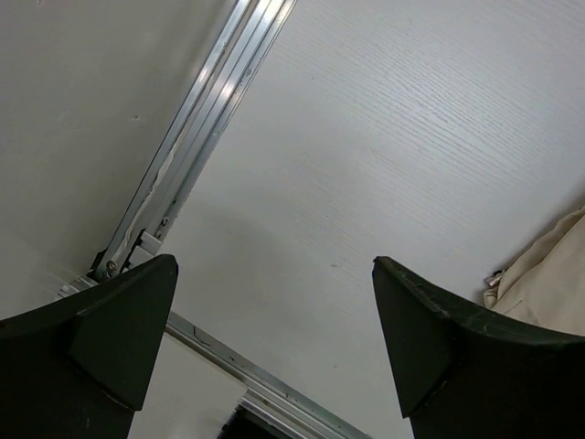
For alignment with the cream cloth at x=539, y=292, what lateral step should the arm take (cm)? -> Right 22.0 cm
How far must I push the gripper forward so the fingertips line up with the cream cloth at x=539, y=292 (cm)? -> Around 6.5 cm
